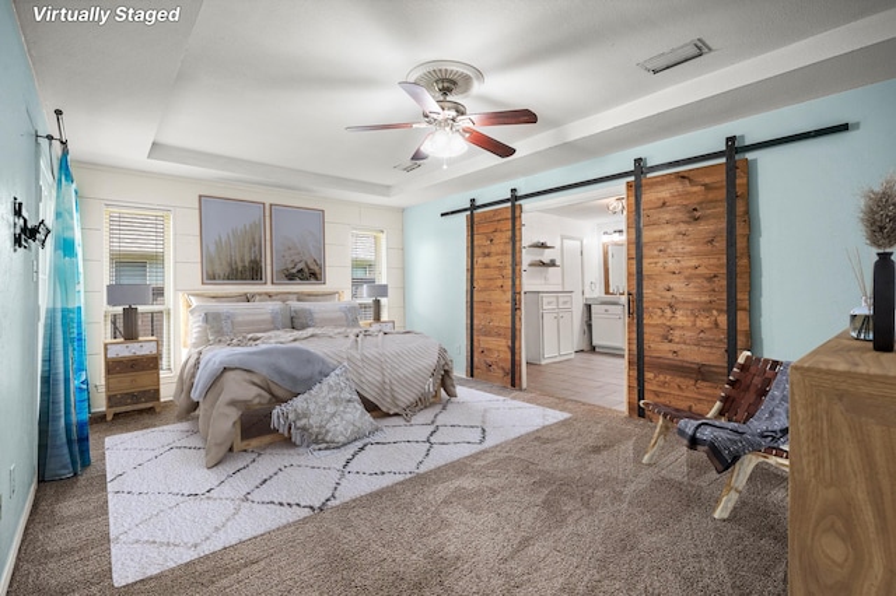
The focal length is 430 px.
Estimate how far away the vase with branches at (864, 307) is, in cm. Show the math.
Endpoints: (855, 247), (857, 340)
True span ≈ 28.5 cm
Span in pixels = sqrt((857 - 855)^2 + (340 - 247)^2) = 93 px
Depth = focal length * true span / span in pixels = 430 * 28.5 / 93 = 131.8 cm
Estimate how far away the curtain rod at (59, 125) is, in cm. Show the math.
Endpoints: (61, 109), (61, 148)
True span ≈ 30.4 cm
Span in pixels = 148 - 109 = 39 px
Depth = focal length * true span / span in pixels = 430 * 30.4 / 39 = 335.2 cm
